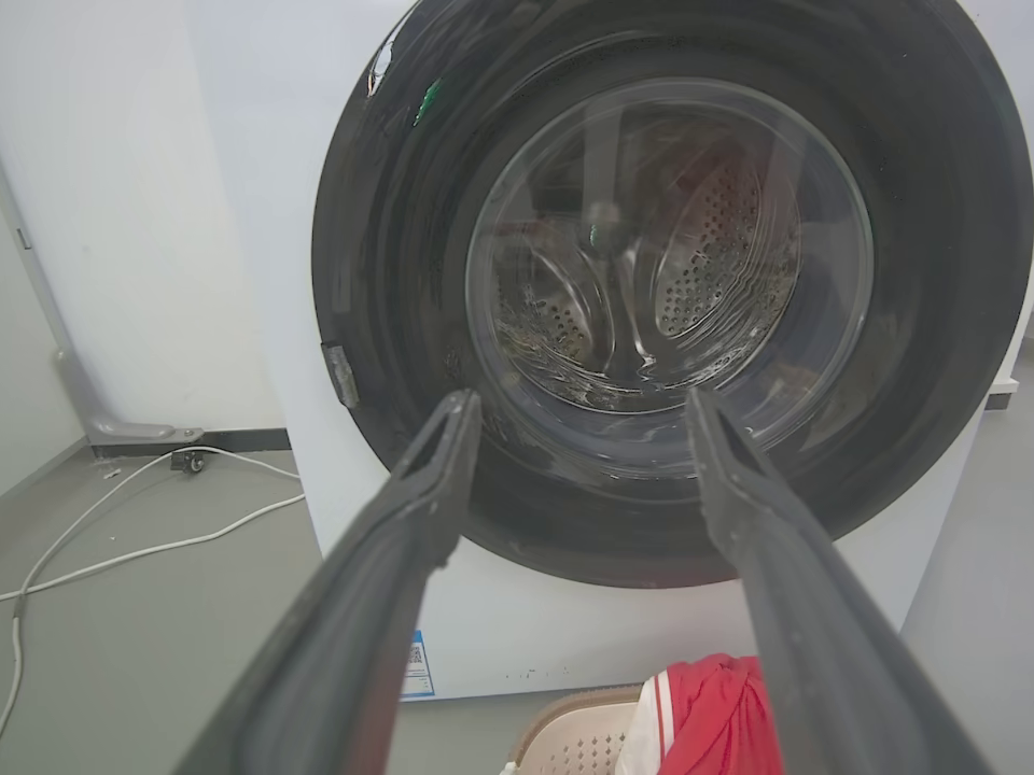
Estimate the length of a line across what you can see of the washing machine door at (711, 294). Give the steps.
Real size ≈ 48.2 cm
Edge pixels: (313, 294), (1024, 294)
Apparent size = 1024 − 313 = 711 px
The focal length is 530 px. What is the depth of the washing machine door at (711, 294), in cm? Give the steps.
Depth = focal length × real size ÷ apparent size = 530 × 48.2 ÷ 711 = 35.9 cm
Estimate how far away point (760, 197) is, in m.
0.405
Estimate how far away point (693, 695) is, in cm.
44.4
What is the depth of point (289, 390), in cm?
40.6
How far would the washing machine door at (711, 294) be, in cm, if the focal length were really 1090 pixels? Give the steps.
Depth = focal length × real size ÷ apparent size = 1090 × 48.2 ÷ 711 = 73.9 cm
